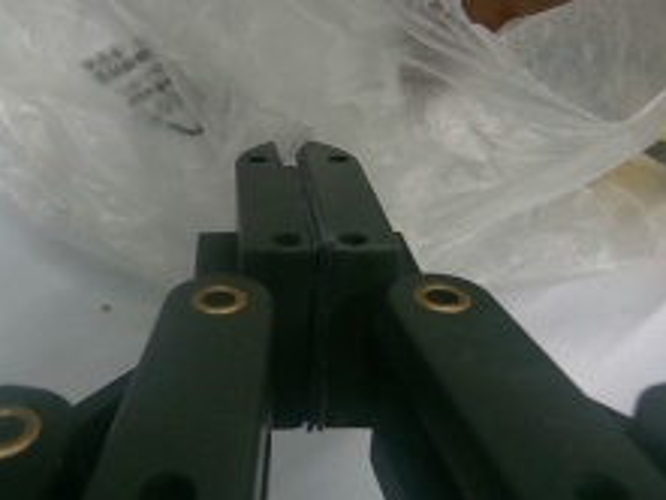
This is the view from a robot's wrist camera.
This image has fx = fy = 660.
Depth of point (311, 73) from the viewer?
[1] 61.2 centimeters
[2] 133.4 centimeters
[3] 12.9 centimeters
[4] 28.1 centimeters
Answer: [3] 12.9 centimeters
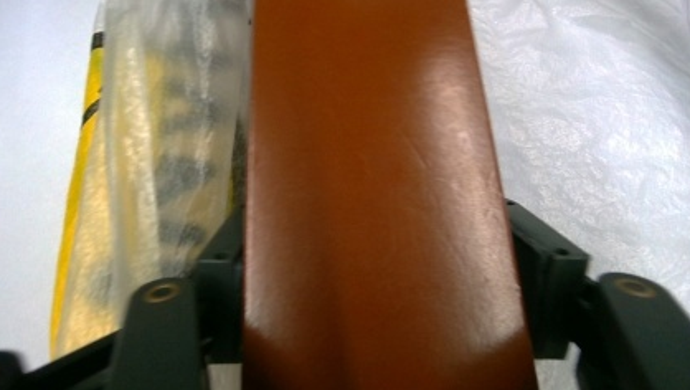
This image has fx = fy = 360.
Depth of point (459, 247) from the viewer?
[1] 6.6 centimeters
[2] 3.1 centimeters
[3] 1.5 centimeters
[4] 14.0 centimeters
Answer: [1] 6.6 centimeters
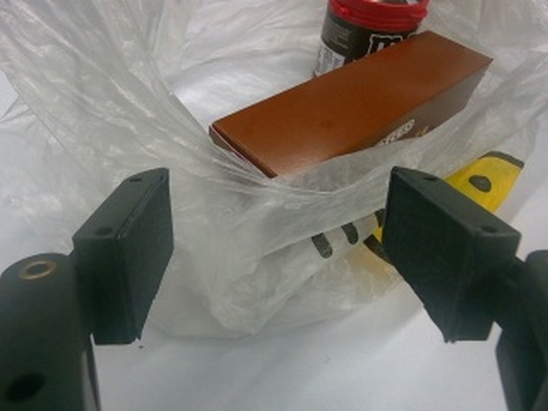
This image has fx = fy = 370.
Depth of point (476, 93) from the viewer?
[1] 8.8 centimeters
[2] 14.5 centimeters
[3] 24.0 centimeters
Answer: [3] 24.0 centimeters
